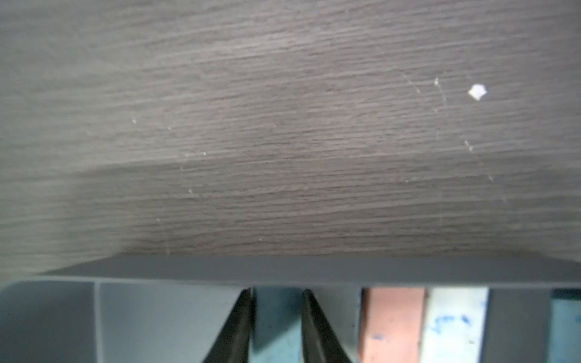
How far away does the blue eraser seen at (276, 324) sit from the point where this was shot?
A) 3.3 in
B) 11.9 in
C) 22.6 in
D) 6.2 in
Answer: A) 3.3 in
